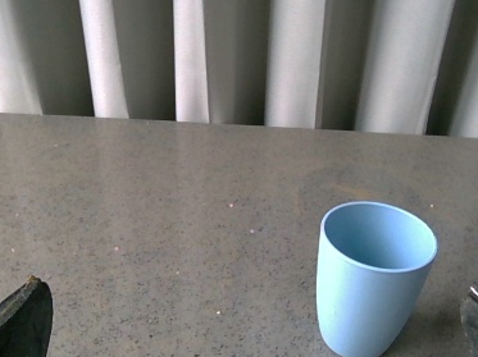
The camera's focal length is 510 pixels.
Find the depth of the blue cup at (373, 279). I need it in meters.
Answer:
0.324 m
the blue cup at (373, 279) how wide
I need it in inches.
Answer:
2.8 in
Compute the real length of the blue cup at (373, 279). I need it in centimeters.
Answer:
11.7 cm
